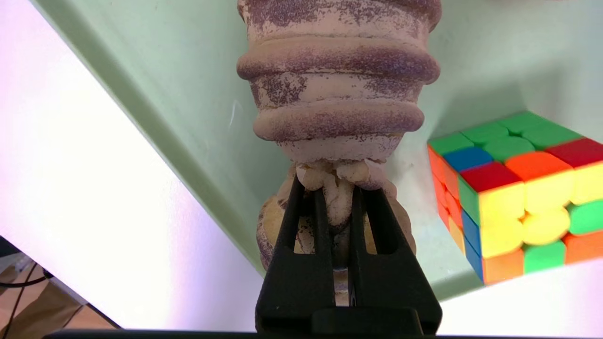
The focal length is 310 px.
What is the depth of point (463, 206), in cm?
14.1
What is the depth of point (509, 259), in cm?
13.7
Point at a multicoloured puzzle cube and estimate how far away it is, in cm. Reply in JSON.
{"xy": [518, 166], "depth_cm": 12.6}
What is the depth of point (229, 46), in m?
0.14
